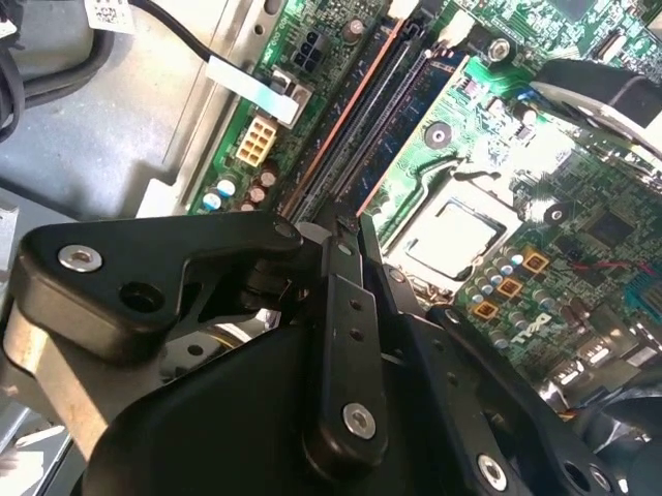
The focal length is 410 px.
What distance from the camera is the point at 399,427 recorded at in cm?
7.4

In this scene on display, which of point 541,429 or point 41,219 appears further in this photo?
point 41,219

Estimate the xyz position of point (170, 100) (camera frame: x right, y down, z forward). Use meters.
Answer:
(-0.073, -0.067, 0.185)

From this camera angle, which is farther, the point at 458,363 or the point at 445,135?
the point at 445,135

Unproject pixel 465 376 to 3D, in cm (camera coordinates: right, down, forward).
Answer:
(2.9, 2.8, 8.7)

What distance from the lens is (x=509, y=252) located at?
208 millimetres

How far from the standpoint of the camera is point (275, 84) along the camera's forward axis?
156 mm

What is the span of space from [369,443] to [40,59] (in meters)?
0.206

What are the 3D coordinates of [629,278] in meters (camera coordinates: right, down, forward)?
(0.164, 0.017, 0.221)

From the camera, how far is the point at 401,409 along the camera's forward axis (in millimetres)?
78

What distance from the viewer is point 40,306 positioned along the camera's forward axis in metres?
0.065

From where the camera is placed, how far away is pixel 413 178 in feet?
0.617

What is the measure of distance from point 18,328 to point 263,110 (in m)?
0.114

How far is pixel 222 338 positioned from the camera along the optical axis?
0.234 meters

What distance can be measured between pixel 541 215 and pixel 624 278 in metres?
0.069

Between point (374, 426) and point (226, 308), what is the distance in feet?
0.178

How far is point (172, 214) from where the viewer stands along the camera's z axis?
0.206 meters

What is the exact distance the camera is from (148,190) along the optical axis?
19.5 cm

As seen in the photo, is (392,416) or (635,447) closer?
(392,416)

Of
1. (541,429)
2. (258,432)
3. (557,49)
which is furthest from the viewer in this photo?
(557,49)

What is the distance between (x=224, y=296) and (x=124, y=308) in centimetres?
3.8

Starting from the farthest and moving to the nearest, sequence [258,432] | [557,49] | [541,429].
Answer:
[557,49] > [541,429] > [258,432]

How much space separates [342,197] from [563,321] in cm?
15.5
